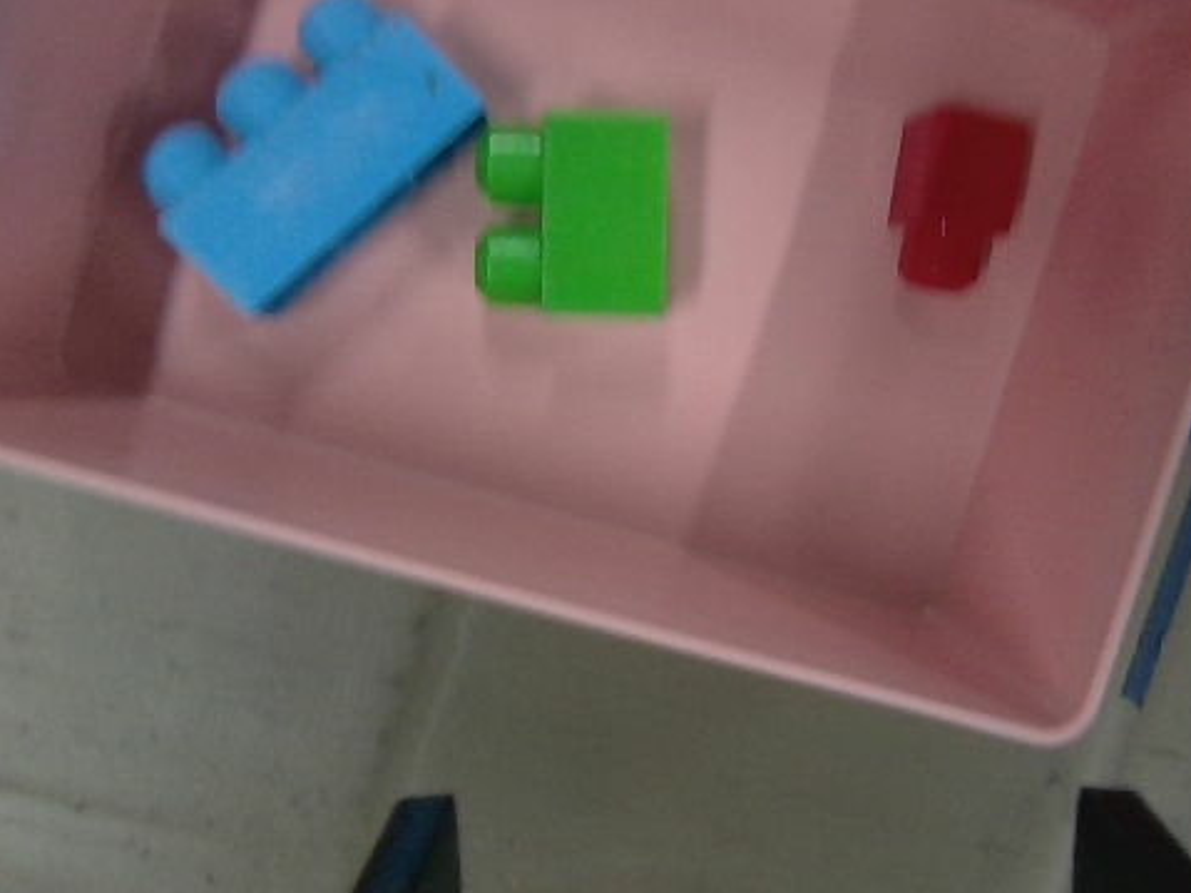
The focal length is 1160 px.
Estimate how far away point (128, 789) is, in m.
0.378
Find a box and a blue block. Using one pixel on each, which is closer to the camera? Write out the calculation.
Box: at (839, 478), depth ≈ 40.2 cm
Blue block: at (336, 143), depth ≈ 33.7 cm
Compare the depths: 33.7 < 40.2
Closer to the camera: blue block
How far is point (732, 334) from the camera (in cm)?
39.3
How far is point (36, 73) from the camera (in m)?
0.302
